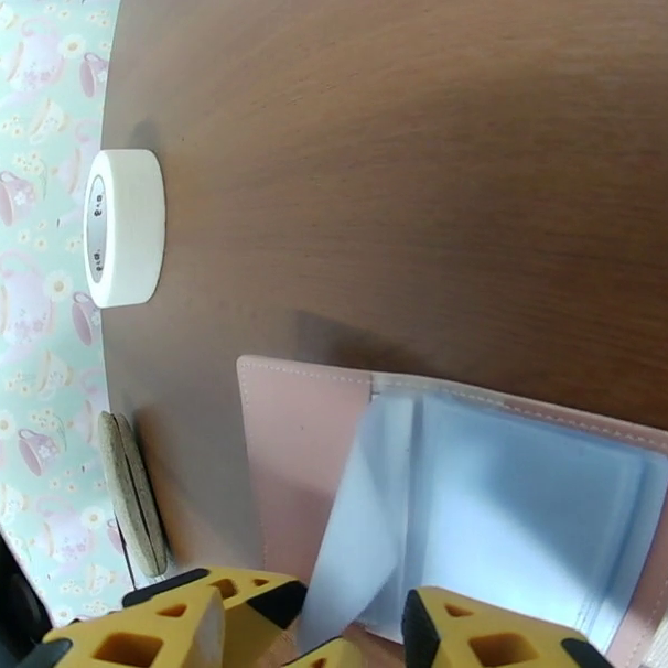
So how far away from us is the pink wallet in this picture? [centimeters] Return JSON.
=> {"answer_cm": 18.5}
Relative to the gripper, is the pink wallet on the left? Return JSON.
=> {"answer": true}
